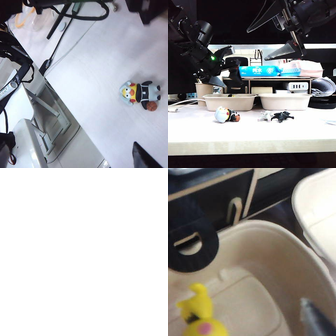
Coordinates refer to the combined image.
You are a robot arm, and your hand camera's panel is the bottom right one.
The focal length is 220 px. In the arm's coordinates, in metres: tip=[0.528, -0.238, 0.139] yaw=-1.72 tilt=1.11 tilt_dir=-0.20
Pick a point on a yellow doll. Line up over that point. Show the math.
Yellow doll: pixel (200, 318)
Where the gripper would land: (219, 331)
Offset right in the picture ≈ -0.012 m
Offset up in the picture ≈ 0.008 m
Picture right, in the arm's axes = (cos(yaw), sin(yaw)) = (cos(-1.72), sin(-1.72)) = (-0.149, -0.989)
Picture up, in the arm's axes = (-sin(yaw), cos(yaw)) = (0.989, -0.149)
Move = offset right × picture right + offset up × picture up = -0.012 × (-0.149, -0.989) + 0.008 × (0.989, -0.149) = (0.010, 0.011) m
New position = tip + move = (0.528, -0.238) + (0.010, 0.011) = (0.538, -0.227) m
Length of the move = √(0.010² + 0.011²) = 0.015 m
Lined up before moving (within 0.02 m)? 0.015 < 0.02, so yes
